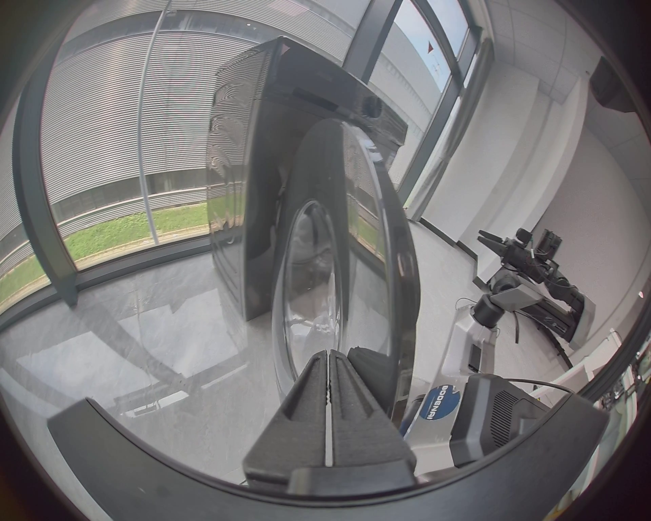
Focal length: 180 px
Q1. Give the depth of the point at [362, 104] relative to the camera. (Unit: inches)
A1. ~14.3 in

Q2. camera to the point at [262, 163] distance pls
(Unit: inches)
A2. ~12.3 in

Q3. From where this photo was taken, how far away is the point at [259, 114] (inches)?
A3. ~9.5 in

Q4. How far from the camera would you say the point at [182, 168] is (inches)?
A4. ~23.5 in

Q5. Determine whether the point at [250, 134] is positioned at a distance of less than 20 in from the camera.
A5. Yes

Q6. How distant is the point at [319, 100] from the point at [259, 114] (inches)?
A6. ~5.3 in

Q7. For this image, determine the depth of the point at [331, 100]. (Unit: inches)
A7. ~11.9 in

